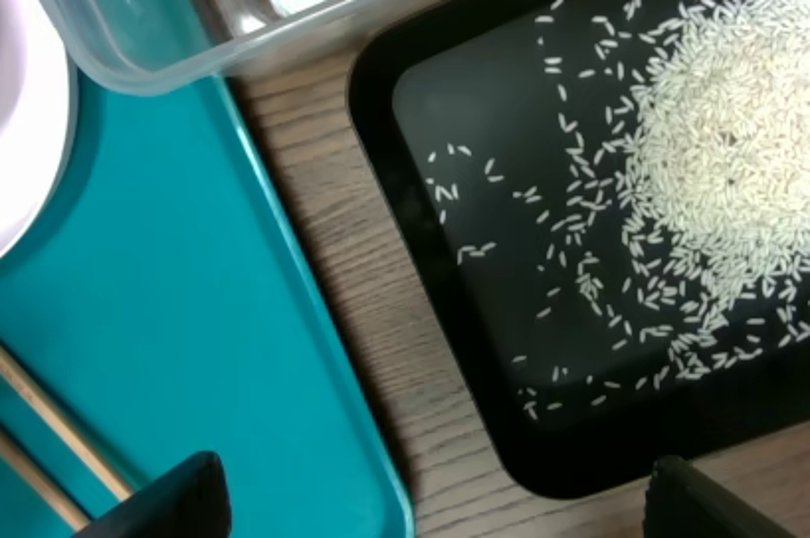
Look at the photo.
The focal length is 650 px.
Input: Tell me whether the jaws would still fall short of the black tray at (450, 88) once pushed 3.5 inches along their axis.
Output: Yes
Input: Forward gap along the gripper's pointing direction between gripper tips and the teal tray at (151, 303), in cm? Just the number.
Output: 17.4
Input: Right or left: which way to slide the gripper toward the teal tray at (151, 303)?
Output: left
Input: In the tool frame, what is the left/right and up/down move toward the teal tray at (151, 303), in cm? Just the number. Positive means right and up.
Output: [-12.5, -6.5]
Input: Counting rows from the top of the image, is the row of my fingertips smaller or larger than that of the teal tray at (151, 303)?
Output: Larger
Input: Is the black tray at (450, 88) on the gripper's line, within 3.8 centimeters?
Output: Yes
